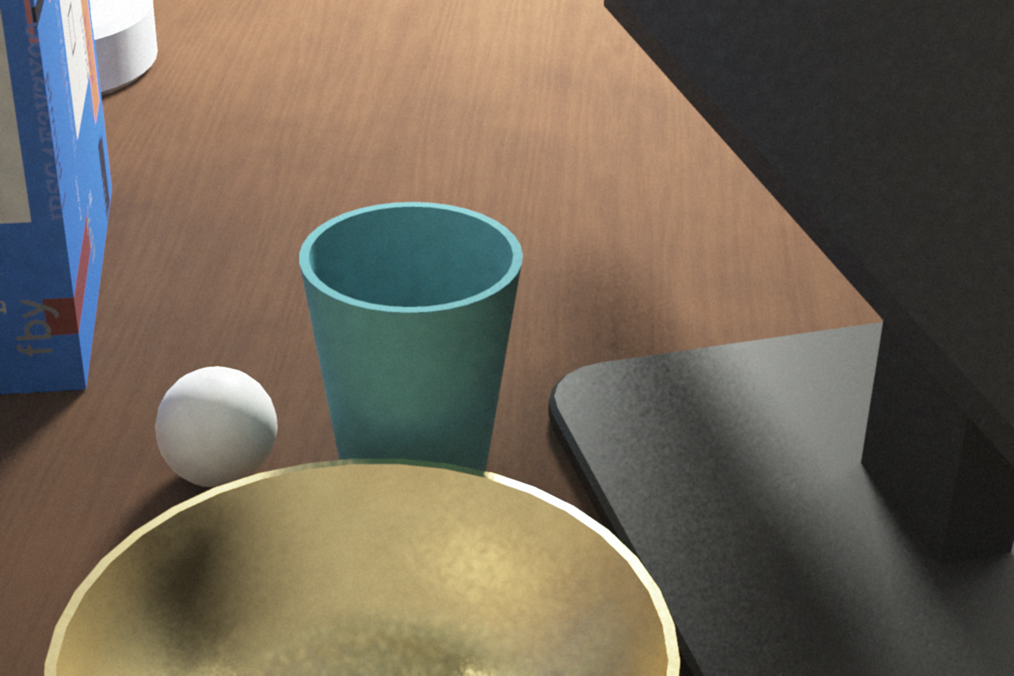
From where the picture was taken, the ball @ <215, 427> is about 56 centimetres away.
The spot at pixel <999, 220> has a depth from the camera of 46 centimetres.
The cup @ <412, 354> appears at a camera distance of 53 centimetres.
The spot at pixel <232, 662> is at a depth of 50 centimetres.
